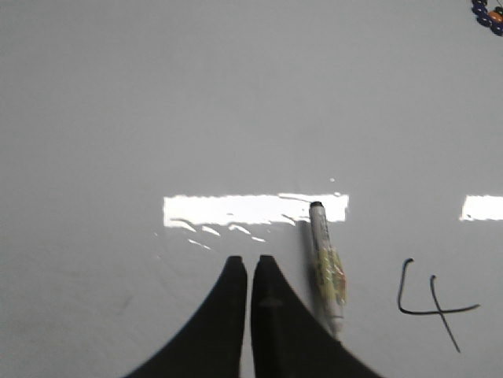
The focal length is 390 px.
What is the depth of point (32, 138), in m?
0.379
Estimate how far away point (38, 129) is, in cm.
38.5
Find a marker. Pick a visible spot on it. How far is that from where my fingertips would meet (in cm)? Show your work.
Where the fingertips would meet: at (250, 283), depth ~ 11.6 cm
Marker: at (331, 279), depth ~ 34.9 cm
Ahead = object depth - fingertip depth = 34.9 - 11.6 = 23.3 cm
Right of the fingertips ~ 7.2 cm
Down from the fingertips ~ 6.2 cm
Distance = sqrt(ahead**2 + right**2 + down**2) = sqrt(23.3**2 + 7.2**2 + 6.2**2) = 25.2 cm
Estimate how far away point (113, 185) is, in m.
0.372
